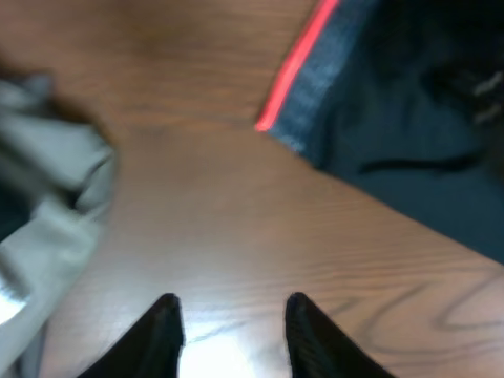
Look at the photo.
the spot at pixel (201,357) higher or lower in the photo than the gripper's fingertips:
Lower.
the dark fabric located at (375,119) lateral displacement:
6in to the right.
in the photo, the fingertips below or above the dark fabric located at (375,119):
Below.
